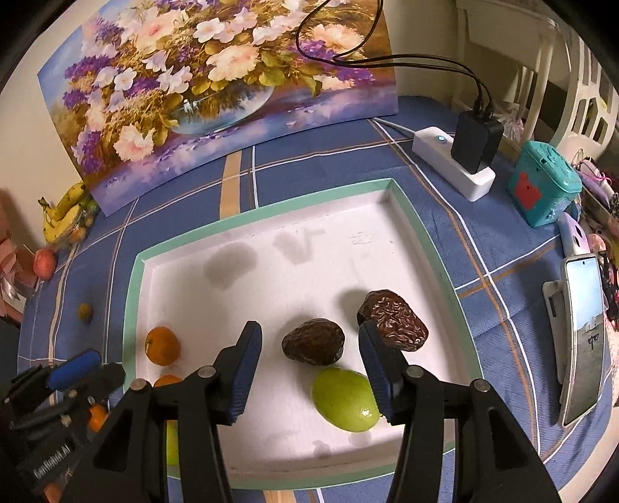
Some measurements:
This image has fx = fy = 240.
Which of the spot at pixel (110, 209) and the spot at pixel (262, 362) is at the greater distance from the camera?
The spot at pixel (110, 209)

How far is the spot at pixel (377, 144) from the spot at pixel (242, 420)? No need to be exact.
About 35 cm

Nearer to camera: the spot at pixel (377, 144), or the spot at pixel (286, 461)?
The spot at pixel (286, 461)

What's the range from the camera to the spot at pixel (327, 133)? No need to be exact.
About 32 cm

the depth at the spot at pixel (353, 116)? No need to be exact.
About 32 cm

